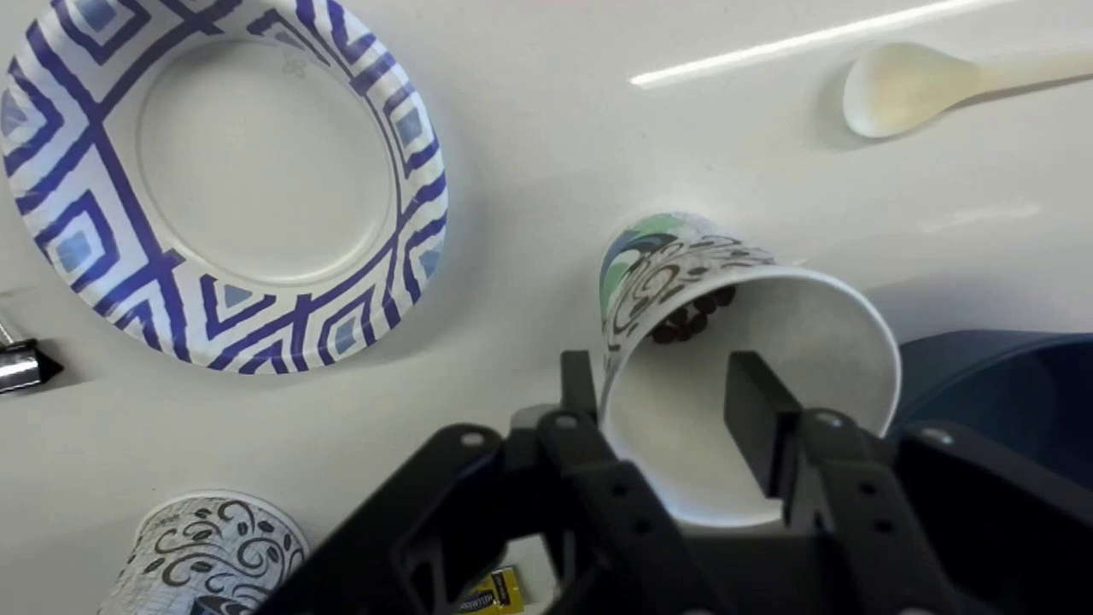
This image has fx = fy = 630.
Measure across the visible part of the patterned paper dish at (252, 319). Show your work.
Real size ~ 14.8 cm
Edge pixels: (11, 186), (446, 186)
Size in the image = 446 - 11 = 435 px
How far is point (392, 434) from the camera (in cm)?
31.2
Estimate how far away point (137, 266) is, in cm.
24.5
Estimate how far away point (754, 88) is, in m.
0.25
